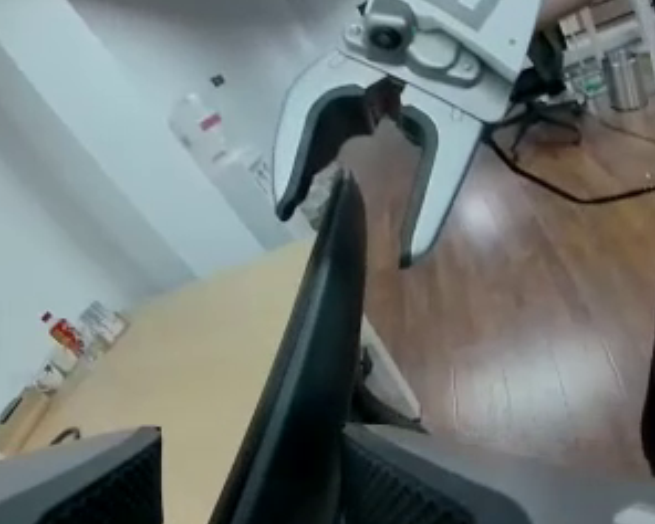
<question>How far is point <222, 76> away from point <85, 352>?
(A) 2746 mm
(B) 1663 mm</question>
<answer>A</answer>
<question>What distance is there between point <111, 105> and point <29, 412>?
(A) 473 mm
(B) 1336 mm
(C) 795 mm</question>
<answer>B</answer>
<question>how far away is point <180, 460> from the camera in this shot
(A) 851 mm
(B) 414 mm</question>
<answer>B</answer>
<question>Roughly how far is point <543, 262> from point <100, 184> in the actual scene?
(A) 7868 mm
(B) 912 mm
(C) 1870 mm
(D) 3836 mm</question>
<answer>C</answer>
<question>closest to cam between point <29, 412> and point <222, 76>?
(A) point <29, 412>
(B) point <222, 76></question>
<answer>A</answer>
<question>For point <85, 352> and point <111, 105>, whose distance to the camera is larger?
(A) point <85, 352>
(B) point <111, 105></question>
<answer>B</answer>
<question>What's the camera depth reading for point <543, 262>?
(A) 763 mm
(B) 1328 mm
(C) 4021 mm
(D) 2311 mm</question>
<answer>B</answer>
